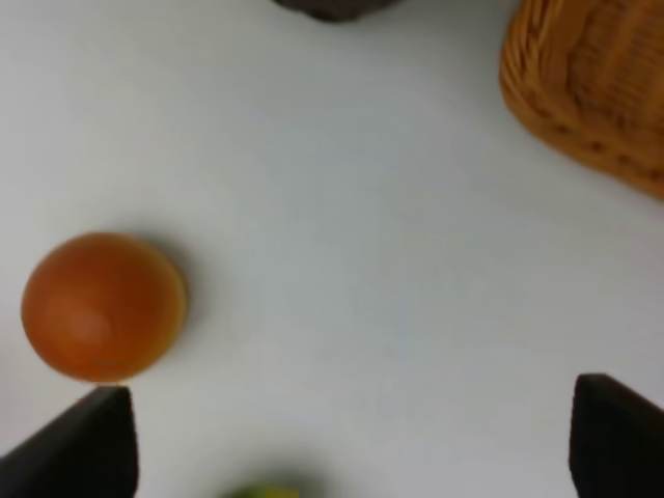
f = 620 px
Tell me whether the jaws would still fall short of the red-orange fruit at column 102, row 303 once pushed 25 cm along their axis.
No

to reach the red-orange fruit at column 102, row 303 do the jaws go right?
No

